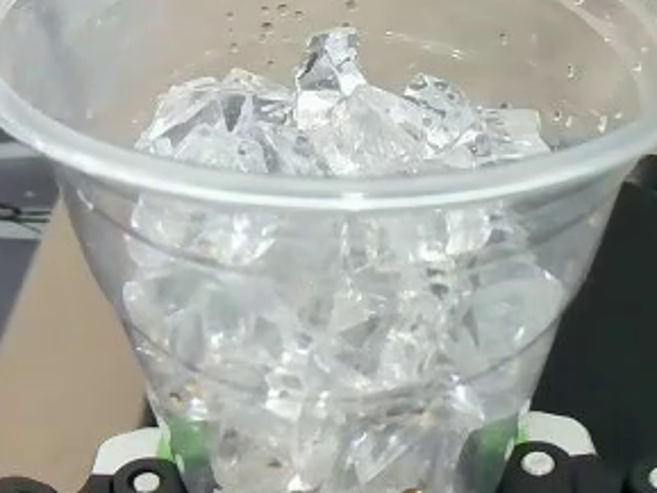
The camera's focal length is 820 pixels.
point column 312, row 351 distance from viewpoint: 3.2in.
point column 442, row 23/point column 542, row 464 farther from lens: Point column 442, row 23.
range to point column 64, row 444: 13.0in.
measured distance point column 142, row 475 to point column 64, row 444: 9.7in.
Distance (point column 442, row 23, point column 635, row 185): 12.2in.
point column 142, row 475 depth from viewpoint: 4.2in.
